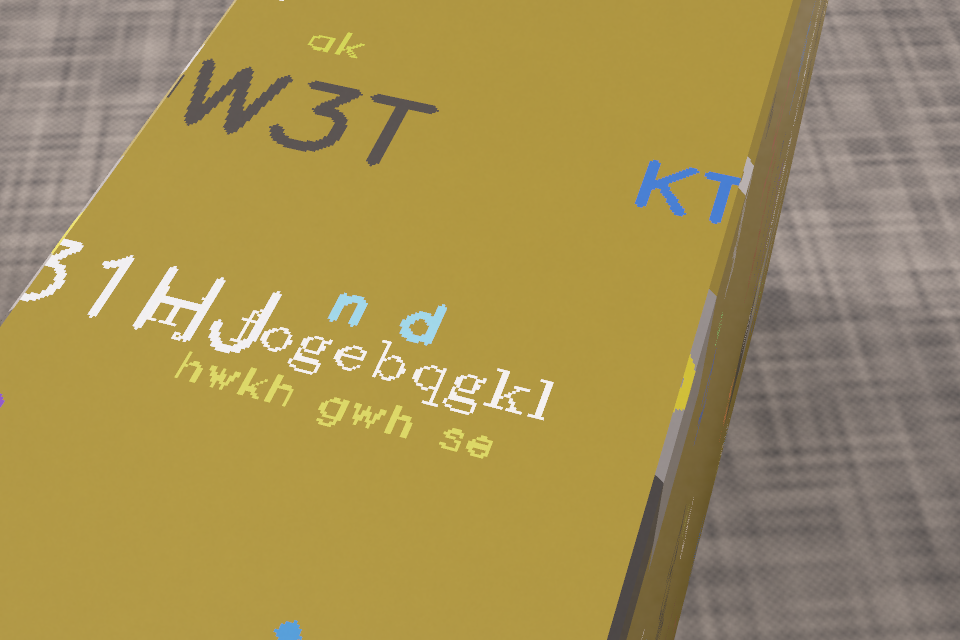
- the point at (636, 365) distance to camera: 12 centimeters
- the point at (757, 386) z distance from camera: 36 centimeters
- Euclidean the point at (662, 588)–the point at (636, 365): 5 centimeters
